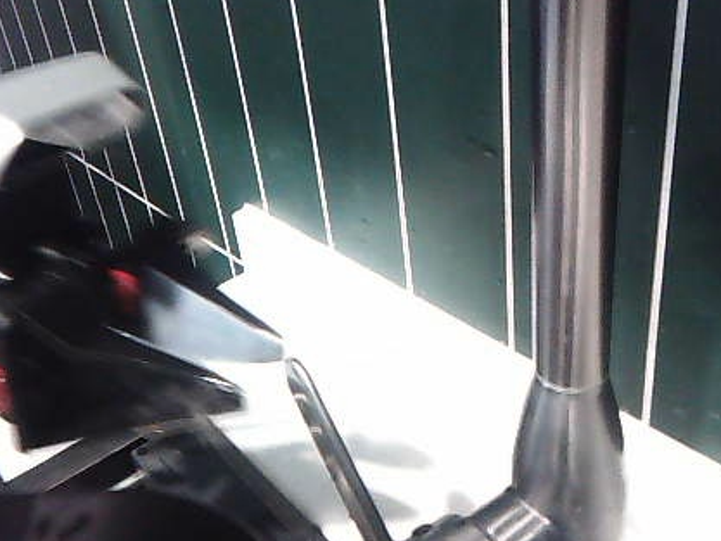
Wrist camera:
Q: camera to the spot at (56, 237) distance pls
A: 317 millimetres
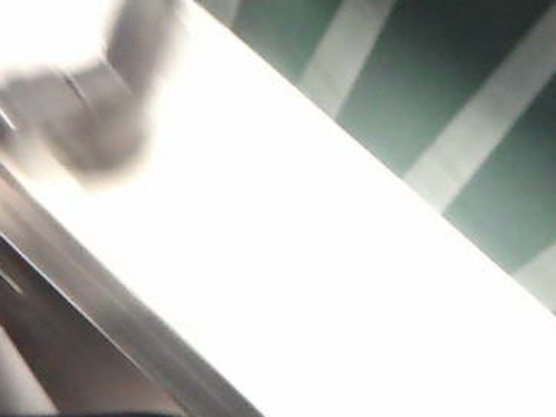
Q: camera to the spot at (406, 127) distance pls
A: 340 millimetres
